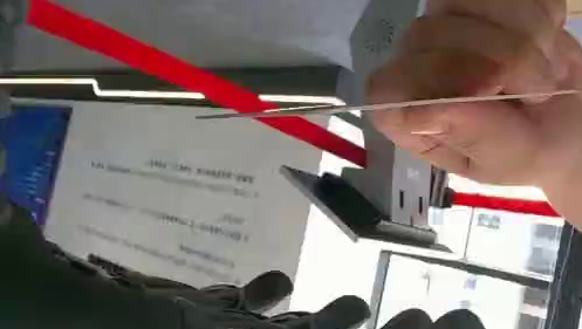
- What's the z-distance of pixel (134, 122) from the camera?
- 166.2 in
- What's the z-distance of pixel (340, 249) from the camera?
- 133.2 in
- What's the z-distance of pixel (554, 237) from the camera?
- 121.9 in
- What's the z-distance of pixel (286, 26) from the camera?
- 112.3 in
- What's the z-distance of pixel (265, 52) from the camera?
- 132.0 in
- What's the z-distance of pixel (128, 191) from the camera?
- 160.6 in
